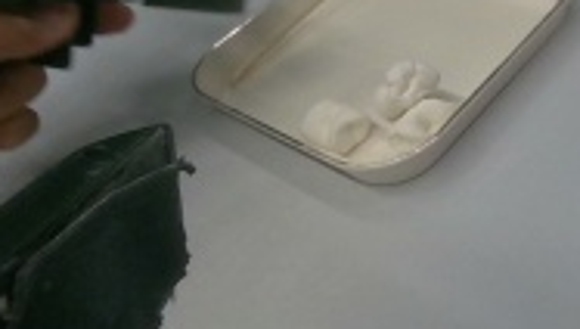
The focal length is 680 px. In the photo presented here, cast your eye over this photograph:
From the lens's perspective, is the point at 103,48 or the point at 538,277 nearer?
the point at 538,277

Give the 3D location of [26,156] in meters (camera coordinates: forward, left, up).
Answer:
(0.385, 0.134, 0.005)

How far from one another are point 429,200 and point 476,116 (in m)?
0.042

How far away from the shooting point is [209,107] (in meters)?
0.353

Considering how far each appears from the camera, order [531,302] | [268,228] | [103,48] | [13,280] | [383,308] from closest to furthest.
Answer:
[13,280], [531,302], [383,308], [268,228], [103,48]

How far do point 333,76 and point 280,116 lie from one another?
33 millimetres

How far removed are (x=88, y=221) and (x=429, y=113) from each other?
0.680 ft

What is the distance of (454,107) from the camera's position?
276 mm

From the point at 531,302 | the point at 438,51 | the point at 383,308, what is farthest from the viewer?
the point at 438,51

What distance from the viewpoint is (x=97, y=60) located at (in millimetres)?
433

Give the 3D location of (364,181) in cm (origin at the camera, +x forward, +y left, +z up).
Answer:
(26.9, -3.0, -0.7)

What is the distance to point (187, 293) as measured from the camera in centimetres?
27.1

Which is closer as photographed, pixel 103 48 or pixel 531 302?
pixel 531 302

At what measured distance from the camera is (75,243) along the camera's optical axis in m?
0.072

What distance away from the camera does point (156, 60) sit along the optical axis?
16.01 inches

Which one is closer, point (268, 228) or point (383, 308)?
point (383, 308)

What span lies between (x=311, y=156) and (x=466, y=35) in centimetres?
9.6

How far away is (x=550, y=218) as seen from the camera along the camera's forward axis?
22.5 cm

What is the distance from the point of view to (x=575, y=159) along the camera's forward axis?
0.777ft

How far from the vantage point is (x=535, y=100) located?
266 mm

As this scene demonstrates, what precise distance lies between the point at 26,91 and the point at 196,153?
0.245 ft

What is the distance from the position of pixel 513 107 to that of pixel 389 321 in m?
0.105

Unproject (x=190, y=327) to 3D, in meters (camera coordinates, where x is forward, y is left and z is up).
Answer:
(0.258, 0.034, -0.058)
